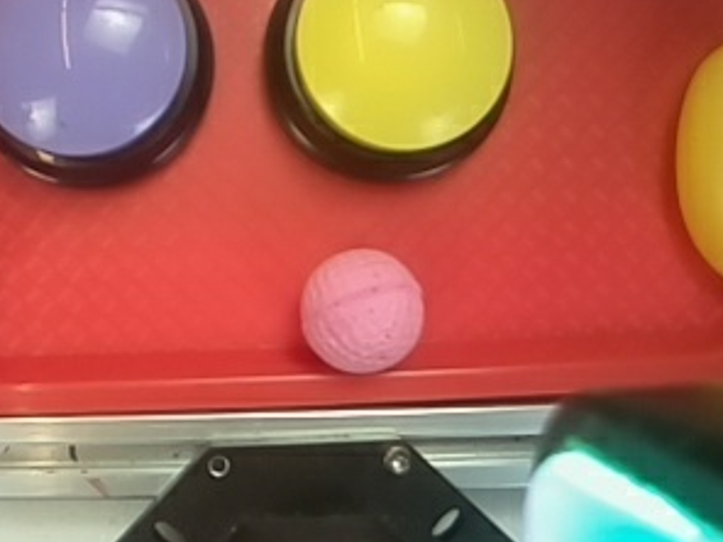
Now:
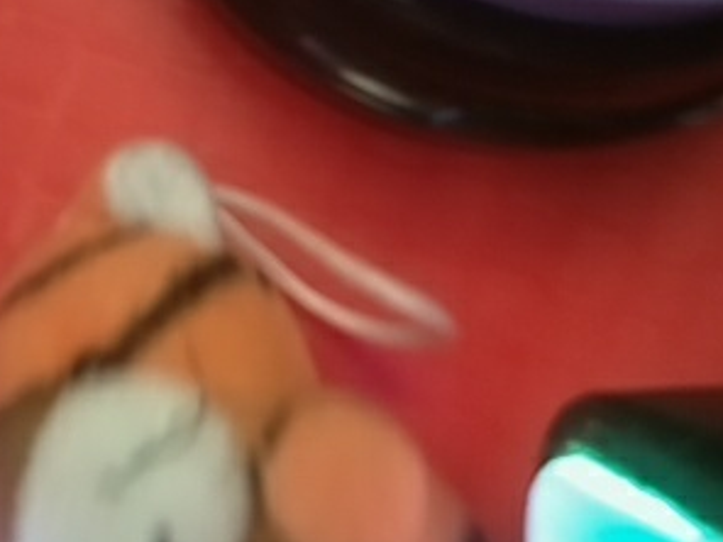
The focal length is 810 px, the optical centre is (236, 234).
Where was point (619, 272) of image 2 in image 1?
[63, 228]
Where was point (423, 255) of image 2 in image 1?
[10, 200]
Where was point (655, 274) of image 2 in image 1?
[73, 234]
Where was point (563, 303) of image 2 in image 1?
[43, 230]
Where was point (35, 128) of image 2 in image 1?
out of view
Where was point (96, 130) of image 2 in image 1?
out of view
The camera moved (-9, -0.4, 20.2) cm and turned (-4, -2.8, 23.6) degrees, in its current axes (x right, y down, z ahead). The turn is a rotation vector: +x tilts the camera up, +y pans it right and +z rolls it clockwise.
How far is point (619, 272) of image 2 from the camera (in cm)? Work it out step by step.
Same point in image 1: (63, 228)
Lens distortion: small
Without the rotation = (63, 228) rotated by (4, 2.8, -23.6) degrees = (103, 234)
Disparity in x = 103 - 619 = -516 px
Pixels from centre = 103 - 236 = -133 px
Depth = (focal length × move right - pixels from centre × move ahead) / disparity = (810 × (-9) - (-133) × 20.2) / (-516) = (-7290 - (-2686.6)) / (-516) = -4603.4 / (-516) = 8.9 cm
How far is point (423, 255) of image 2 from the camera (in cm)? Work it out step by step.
Same point in image 1: (10, 200)
Lens distortion: small
Without the rotation = (10, 200) rotated by (4, 2.8, -23.6) degrees = (45, 230)
Disparity in x = 45 - 423 = -378 px
Pixels from centre = 45 - 236 = -191 px
Depth = (focal length × move right - pixels from centre × move ahead) / disparity = (810 × (-9) - (-191) × 20.2) / (-378) = (-7290 - (-3858.2)) / (-378) = -3431.8 / (-378) = 9.1 cm
